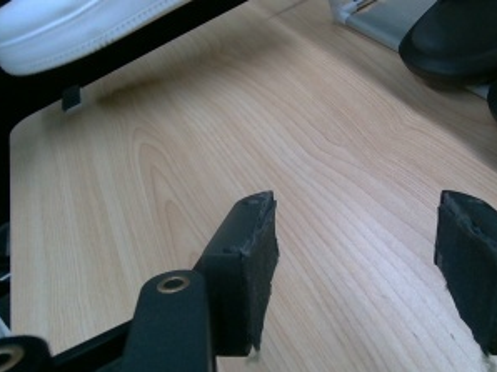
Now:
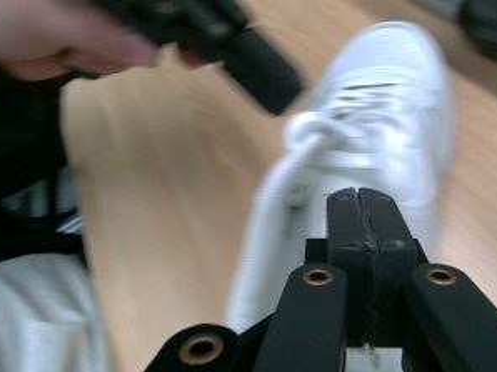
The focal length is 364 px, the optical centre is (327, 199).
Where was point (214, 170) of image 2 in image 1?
[154, 204]
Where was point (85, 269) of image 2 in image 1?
[5, 312]
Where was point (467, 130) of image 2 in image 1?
[411, 161]
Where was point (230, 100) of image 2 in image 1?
[180, 133]
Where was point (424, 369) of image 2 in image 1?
on the gripper
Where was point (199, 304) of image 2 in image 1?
hidden
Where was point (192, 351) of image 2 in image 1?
on the gripper
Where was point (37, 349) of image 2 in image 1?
out of view
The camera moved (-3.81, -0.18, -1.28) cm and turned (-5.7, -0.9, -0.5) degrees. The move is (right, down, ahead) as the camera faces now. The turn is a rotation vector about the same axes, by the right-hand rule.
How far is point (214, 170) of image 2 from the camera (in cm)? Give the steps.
Same point in image 1: (154, 204)
Lens distortion: small
With the camera's turn undone = (154, 204) rotated by (5.7, 0.9, 0.5) degrees = (160, 166)
Disparity in x = 160 - 214 = -54 px
Pixels from centre = 160 - 327 = -167 px
Depth = (focal length * move right - pixels from centre * move ahead) / disparity = (364 * (-3.81) - (-167) * (-1.28)) / (-54) = (-1386.84 - 213.76) / (-54) = -1600.6 / (-54) = 29.6 cm
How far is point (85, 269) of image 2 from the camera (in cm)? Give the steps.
Same point in image 1: (5, 312)
Lens distortion: small
With the camera's turn undone = (5, 312) rotated by (5.7, 0.9, 0.5) degrees = (22, 269)
Disparity in x = 22 - 85 = -63 px
Pixels from centre = 22 - 327 = -305 px
Depth = (focal length * move right - pixels from centre * move ahead) / disparity = (364 * (-3.81) - (-305) * (-1.28)) / (-63) = (-1386.84 - 390.4) / (-63) = -1777.24 / (-63) = 28.2 cm
